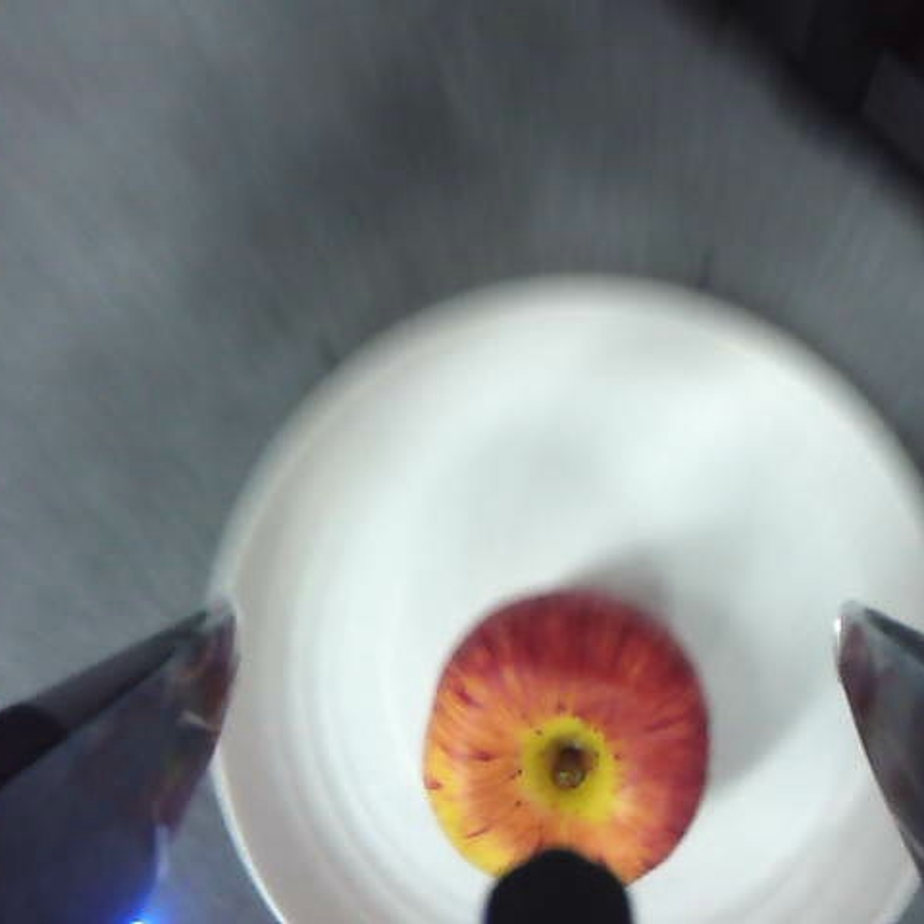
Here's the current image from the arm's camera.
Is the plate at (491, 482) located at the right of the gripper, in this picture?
No.

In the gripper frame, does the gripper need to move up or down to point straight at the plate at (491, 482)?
Down.

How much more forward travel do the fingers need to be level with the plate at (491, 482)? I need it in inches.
4.6in.

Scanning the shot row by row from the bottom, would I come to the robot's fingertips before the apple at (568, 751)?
No.

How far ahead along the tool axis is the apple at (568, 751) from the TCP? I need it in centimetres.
3.6cm.

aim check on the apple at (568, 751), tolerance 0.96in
No.

